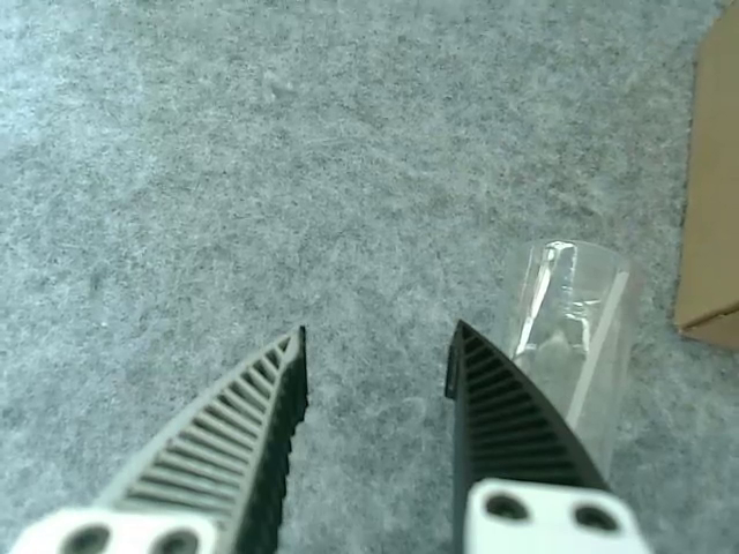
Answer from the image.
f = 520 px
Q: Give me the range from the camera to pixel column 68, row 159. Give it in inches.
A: 8
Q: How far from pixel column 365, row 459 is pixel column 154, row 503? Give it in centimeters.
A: 10
